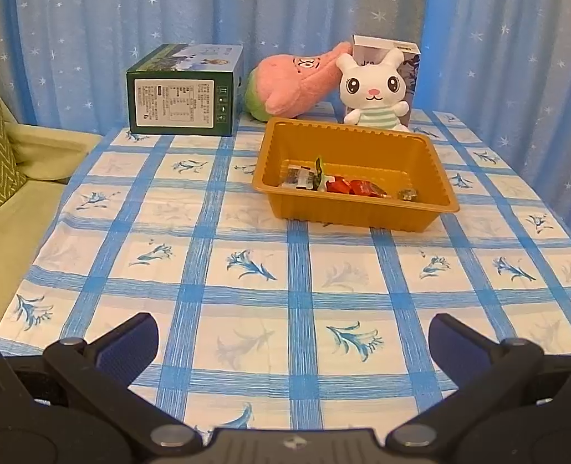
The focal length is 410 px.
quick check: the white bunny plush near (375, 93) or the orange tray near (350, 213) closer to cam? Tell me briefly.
The nearer one is the orange tray.
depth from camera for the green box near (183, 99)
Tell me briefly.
It's about 73.2 cm away.
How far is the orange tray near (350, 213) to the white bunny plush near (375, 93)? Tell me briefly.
Looks like 29.2 cm.
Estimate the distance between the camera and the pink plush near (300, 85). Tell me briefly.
It's 79.4 cm away.
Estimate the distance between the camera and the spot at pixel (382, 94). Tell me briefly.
Approximately 72.0 cm.
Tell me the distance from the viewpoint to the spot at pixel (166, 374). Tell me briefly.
Around 36.9 cm.
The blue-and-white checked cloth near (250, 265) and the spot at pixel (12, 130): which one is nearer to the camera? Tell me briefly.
That would be the blue-and-white checked cloth near (250, 265).
